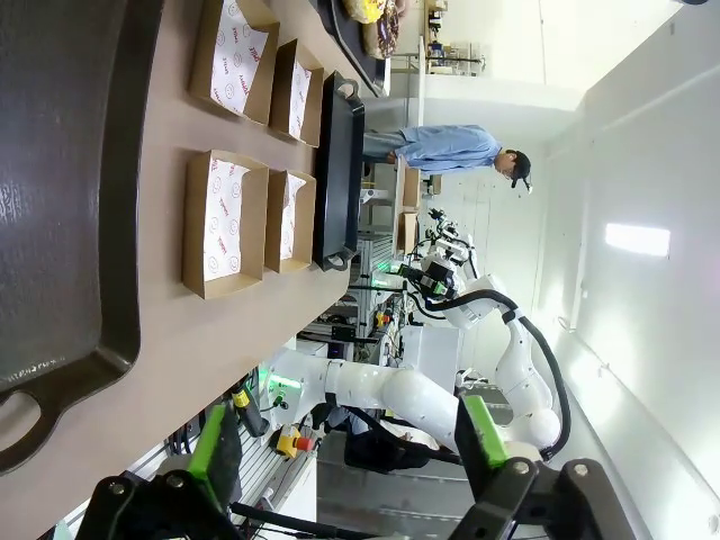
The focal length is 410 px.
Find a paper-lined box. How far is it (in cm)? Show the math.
Pixel: (226, 185)
Edge pixels: (221, 295), (228, 152)
Span in pixels = √((228 − 221)² + (295 − 152)²) = 143 px
Actual span ≈ 15.5 cm
Depth = focal length × actual span / span in pixels = 410 × 15.5 / 143 = 44.4 cm
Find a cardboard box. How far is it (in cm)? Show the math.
Pixel: (253, 197)
Edge pixels: (221, 295), (228, 152)
Span in pixels = √((228 − 221)² + (295 − 152)²) = 143 px
Actual span ≈ 15.5 cm
Depth = focal length × actual span / span in pixels = 410 × 15.5 / 143 = 44.4 cm
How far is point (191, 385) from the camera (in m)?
0.401
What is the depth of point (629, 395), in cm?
252.2
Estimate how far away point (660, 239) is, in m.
2.268
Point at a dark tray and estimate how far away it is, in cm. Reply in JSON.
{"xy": [75, 59], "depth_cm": 20.1}
